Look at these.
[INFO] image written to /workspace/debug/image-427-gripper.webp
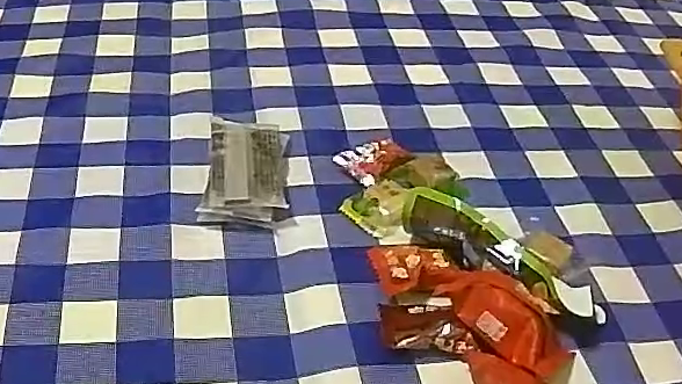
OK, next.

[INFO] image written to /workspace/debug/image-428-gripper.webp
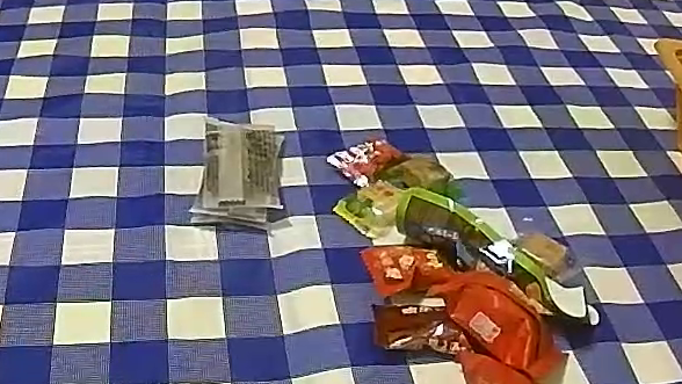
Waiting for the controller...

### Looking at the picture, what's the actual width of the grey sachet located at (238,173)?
about 4.0 centimeters

